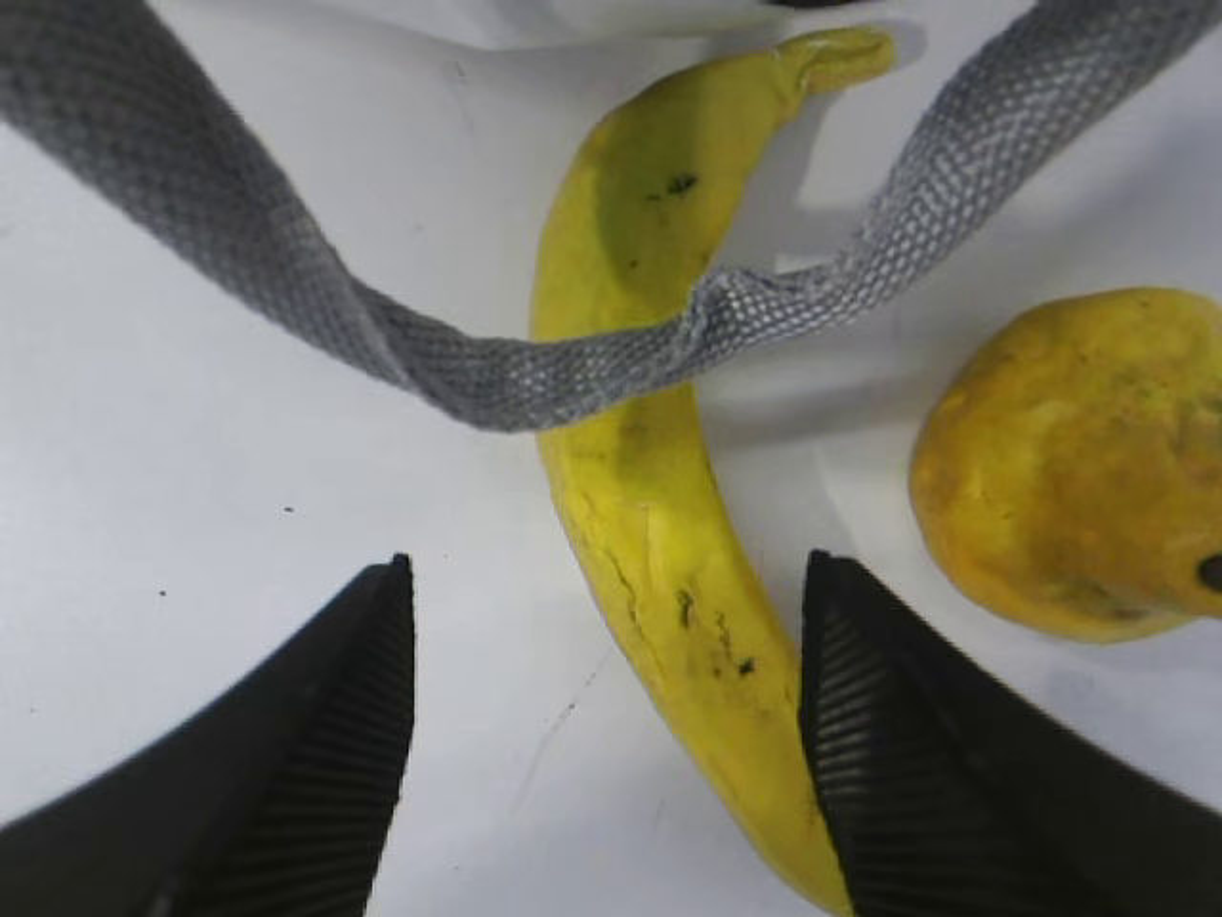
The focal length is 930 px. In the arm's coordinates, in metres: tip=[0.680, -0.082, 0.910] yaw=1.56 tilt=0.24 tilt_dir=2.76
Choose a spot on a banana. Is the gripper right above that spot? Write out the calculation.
Banana: at (648, 459)
Going straight down, the gripper lands at: (571, 494)
Error right in the image ≈ 0.014 m
Error up in the image ≈ 0.007 m
Image right, in the arm's axes = (cos(yaw), sin(yaw)) = (cos(1.56), sin(1.56)) = (0.011, 1.000)
Image up, in the arm's axes = (-sin(yaw), cos(yaw)) = (-1.000, 0.011)
Move = error right · image right + error up · image up = 0.014 · (0.011, 1.000) + 0.007 · (-1.000, 0.011) = (-0.007, 0.014) m
Target = tip + move = (0.680, -0.082) + (-0.007, 0.014) = (0.673, -0.068) m
Distance to move = √((-0.007)² + 0.014²) = 0.016 m
Lined up (within 0.02 m)? 0.016 < 0.02, so yes
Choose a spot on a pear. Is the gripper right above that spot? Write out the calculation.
Pear: at (1070, 459)
Going straight down, the gripper lands at: (571, 494)
Error right in the image ≈ 0.084 m
Error up in the image ≈ 0.011 m
Image right, in the arm's axes = (cos(yaw), sin(yaw)) = (cos(1.56), sin(1.56)) = (0.011, 1.000)
Image up, in the arm's axes = (-sin(yaw), cos(yaw)) = (-1.000, 0.011)
Move = error right · image right + error up · image up = 0.084 · (0.011, 1.000) + 0.011 · (-1.000, 0.011) = (-0.010, 0.084) m
Target = tip + move = (0.680, -0.082) + (-0.010, 0.084) = (0.670, 0.002) m
Distance to move = √((-0.010)² + 0.084²) = 0.085 m
Lined up (within 0.02 m)? 0.085 ≥ 0.02, so no
